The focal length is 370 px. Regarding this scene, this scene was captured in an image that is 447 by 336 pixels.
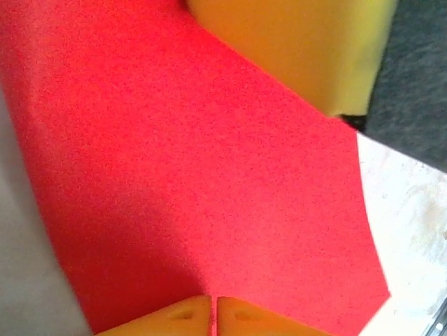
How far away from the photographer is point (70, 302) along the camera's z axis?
0.070 m

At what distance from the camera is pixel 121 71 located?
6.5 cm

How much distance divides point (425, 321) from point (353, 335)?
0.425ft

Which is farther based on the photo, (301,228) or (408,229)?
(408,229)

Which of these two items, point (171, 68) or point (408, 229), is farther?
point (408, 229)

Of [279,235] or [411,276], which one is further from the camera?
[411,276]

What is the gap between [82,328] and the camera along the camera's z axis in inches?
2.87

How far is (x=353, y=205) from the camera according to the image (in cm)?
13.3

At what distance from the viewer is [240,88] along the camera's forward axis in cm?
8.5

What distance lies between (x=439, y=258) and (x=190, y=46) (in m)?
0.236

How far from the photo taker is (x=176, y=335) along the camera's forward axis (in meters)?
0.070

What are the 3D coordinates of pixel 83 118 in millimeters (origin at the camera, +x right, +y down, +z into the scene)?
(-24, -9, 63)

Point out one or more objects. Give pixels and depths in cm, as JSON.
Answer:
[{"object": "sheet", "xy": [199, 168], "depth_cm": 8.2}]

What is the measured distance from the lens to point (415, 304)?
0.225m

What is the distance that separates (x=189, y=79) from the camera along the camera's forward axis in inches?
2.95

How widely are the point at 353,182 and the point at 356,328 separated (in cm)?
7.5

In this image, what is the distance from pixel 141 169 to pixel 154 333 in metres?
0.032

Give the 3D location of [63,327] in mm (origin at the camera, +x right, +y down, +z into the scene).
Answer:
(-32, 31, 70)
